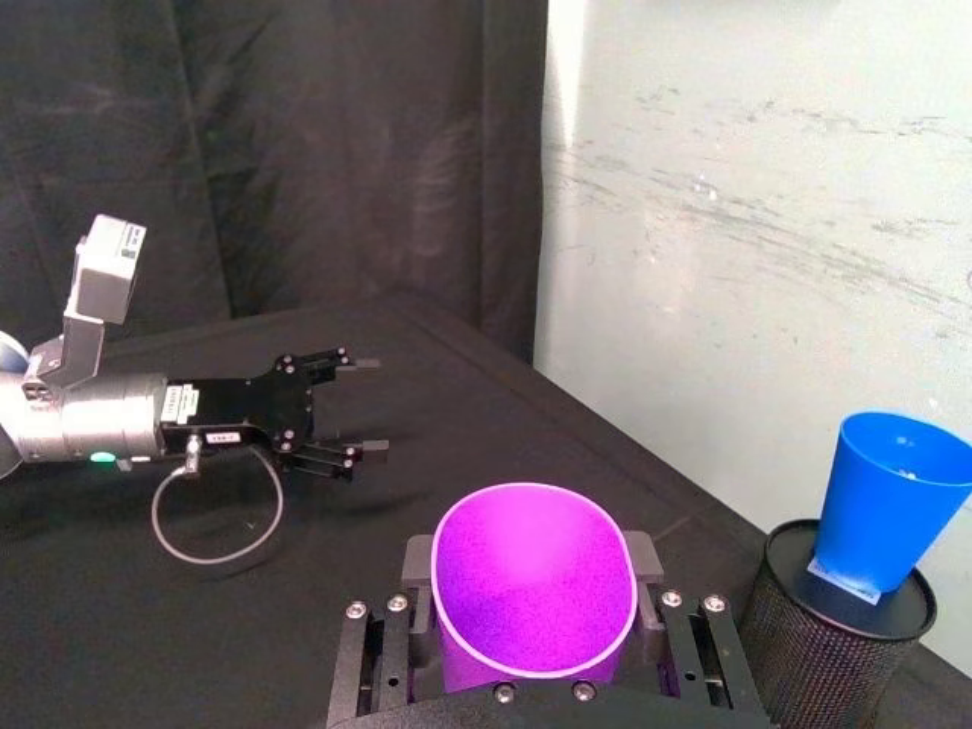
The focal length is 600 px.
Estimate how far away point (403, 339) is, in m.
0.779
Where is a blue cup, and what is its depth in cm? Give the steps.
Position in the image: (930, 467)
Endpoints: (877, 591), (914, 420)
Span in pixels = √((914 - 877)² + (591 - 420)²) = 175 px
Real span ≈ 9.3 cm
Distance = focal length × real span / span in pixels = 600 × 9.3 / 175 = 31.9 cm
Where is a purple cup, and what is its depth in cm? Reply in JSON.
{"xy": [535, 591], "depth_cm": 17.1}
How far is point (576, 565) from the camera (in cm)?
16.5
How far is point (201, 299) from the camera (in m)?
0.784
